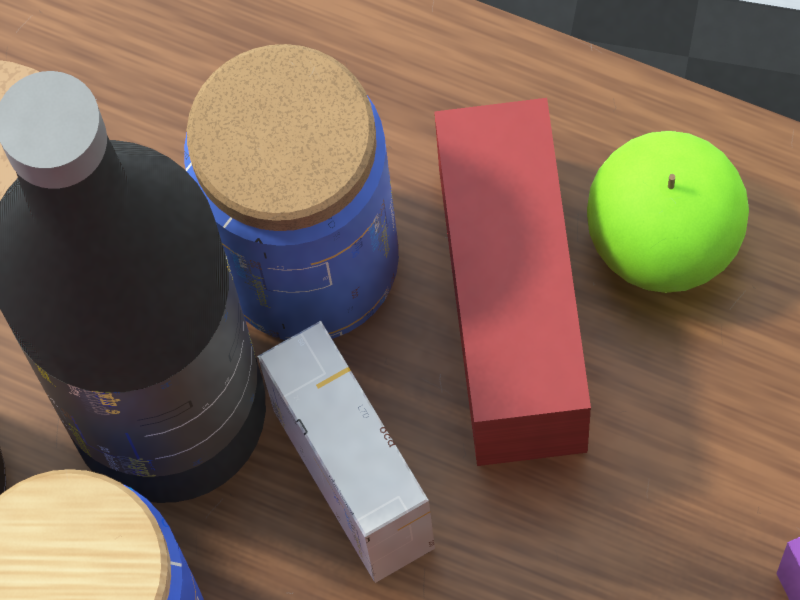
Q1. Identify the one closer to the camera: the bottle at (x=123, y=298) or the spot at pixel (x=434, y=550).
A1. the bottle at (x=123, y=298)

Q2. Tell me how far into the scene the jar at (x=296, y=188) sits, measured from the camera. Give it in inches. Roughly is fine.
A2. 40 in

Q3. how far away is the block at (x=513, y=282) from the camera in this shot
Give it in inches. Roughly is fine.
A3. 43 in

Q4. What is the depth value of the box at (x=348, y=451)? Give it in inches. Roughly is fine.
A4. 42 in

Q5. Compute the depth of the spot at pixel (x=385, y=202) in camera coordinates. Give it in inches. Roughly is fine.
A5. 42 in

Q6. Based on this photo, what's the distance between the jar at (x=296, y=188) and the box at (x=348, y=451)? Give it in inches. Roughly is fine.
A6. 4 in

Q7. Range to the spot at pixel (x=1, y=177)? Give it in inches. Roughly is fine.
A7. 46 in

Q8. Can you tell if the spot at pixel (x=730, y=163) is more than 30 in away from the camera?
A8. yes

